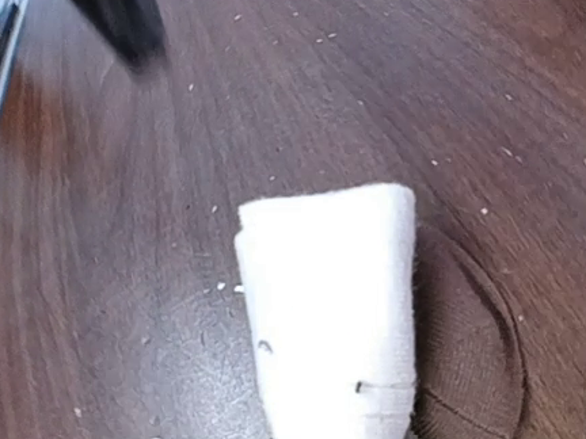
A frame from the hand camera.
The spot at pixel 320,31 — depth, in cm? Format: JSON
=> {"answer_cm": 18.4}
What distance separates the spot at pixel 320,53 from the camera, in cm? Format: JSON
=> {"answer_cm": 17.6}
Could you work out the distance between the spot at pixel 536,363 and the spot at pixel 257,29, in cm? Format: JSON
=> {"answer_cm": 17.8}
Any idea how far the spot at pixel 174,96 is from the spot at pixel 320,31, in cm? Format: JSON
=> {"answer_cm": 6.9}
How far away from the viewer does the spot at pixel 535,378 sit, in cm? Format: JSON
=> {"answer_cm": 9.4}
